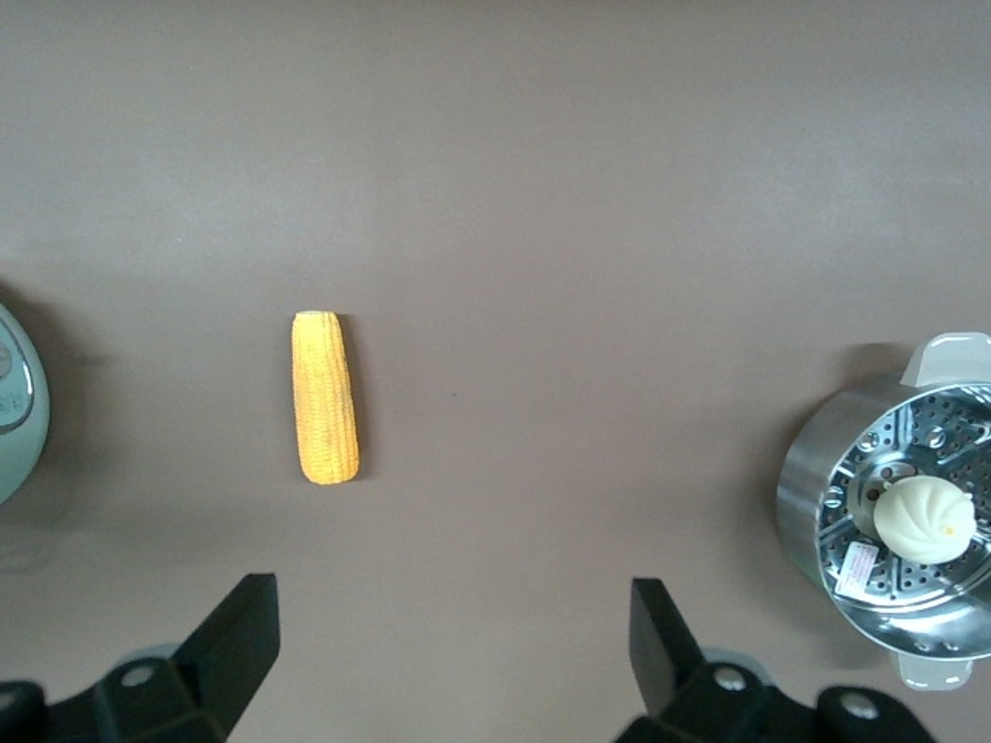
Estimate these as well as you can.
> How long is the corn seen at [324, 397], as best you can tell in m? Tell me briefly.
Roughly 0.152 m.
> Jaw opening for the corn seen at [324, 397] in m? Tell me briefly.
Something like 0.050 m.
